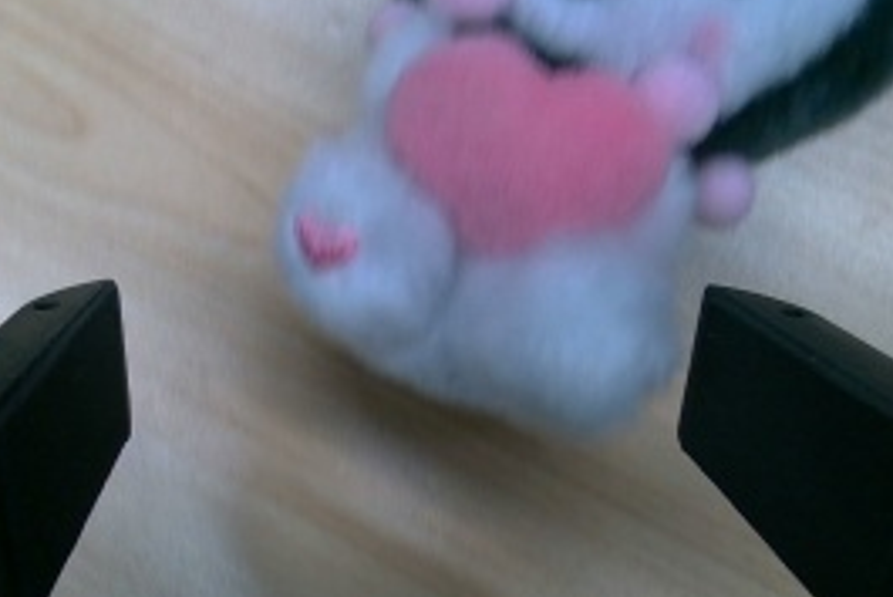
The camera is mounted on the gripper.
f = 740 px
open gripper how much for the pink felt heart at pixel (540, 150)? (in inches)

0.9in

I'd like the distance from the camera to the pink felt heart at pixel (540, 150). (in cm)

7.7cm

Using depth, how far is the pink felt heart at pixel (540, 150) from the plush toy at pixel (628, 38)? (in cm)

2.0cm

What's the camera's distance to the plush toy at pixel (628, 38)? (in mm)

85mm

